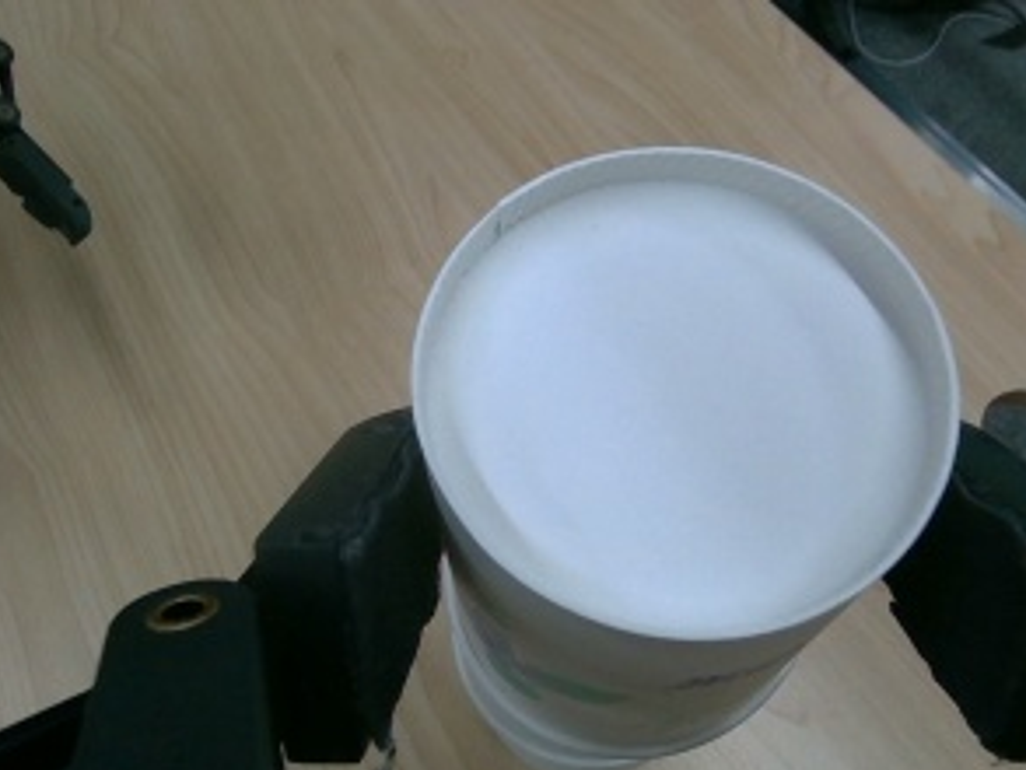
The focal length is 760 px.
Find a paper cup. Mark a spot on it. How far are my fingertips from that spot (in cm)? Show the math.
Where the fingertips would meet: at (653, 463), depth ~ 11.2 cm
Paper cup: at (684, 372), depth ~ 8.5 cm
Ahead = object depth - fingertip depth = 8.5 - 11.2 = -2.7 cm
Right of the fingertips ~ 0.1 cm
Down from the fingertips ~ -1.2 cm
Total distance = sqrt(ahead**2 + right**2 + down**2) = sqrt((-2.7)**2 + 0.1**2 + (-1.2)**2) = 3.0 cm
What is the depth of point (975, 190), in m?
0.402
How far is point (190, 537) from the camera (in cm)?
30.2
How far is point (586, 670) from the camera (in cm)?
8.2
